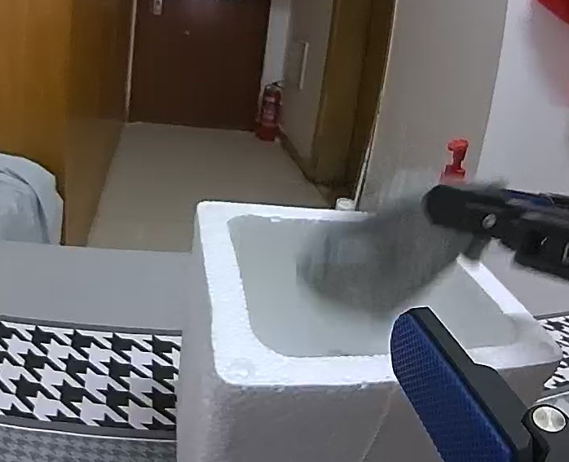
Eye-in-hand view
How far apart are the houndstooth cloth seen at (63, 355) and the box seen at (284, 429) in real space, point to point?
(A) 0.9 ft
(B) 1.3 ft
Answer: A
What's the camera depth reading for the houndstooth cloth seen at (63, 355)?
(A) 1.3 ft
(B) 0.8 ft
Answer: A
Determine the distance from the sock seen at (380, 259) to the spot at (178, 200).
(A) 3.9 ft
(B) 7.9 ft
Answer: B
Say whether the spot at (544, 186) sits closer to the lens than the box seen at (284, 429) does.
(A) Yes
(B) No
Answer: B
Range to the sock seen at (380, 259)?
(A) 0.2 ft
(B) 0.9 ft
(C) 0.3 ft
(D) 0.5 ft
Answer: B
Give the 3D distance separating the spot at (363, 200) and the spot at (86, 235).
(A) 4.3 ft
(B) 18.1 ft
(C) 2.1 ft
(D) 8.8 ft
Answer: A
Check whether the spot at (111, 94) lies at a greater depth than the spot at (458, 61).
(A) Yes
(B) No
Answer: A
